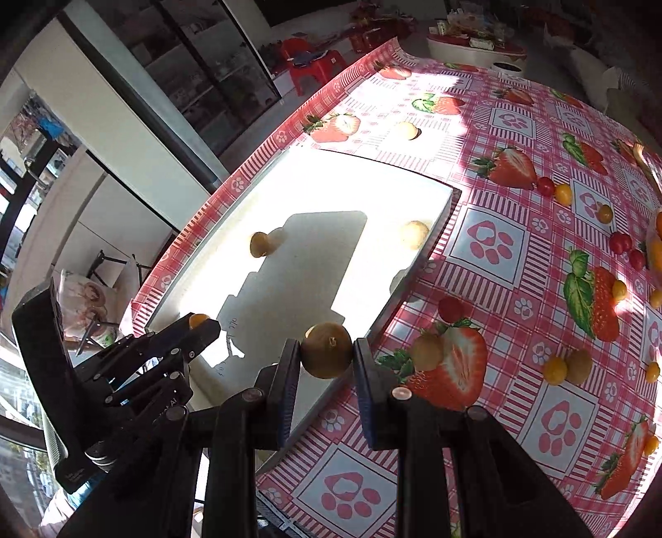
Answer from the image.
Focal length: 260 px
Query: distance from camera to the point at (249,217)? (in centimeters)
Result: 29.3
Query: How much distance separates the camera from the point at (341,232)? (in centimeters)
Result: 24.2
Query: What's the range from the camera to the point at (264,283)? (in centimeters)
Result: 24.7
Query: Which one is closer to the lens, the point at (193,268) or the point at (106,281), in this image?
Result: point at (193,268)
Query: Estimate depth: the point at (481,106). (in centimeters)
Result: 27.2
Query: More than 4 cm between the camera and the point at (188,448)? Reply YES or NO.
Result: YES.
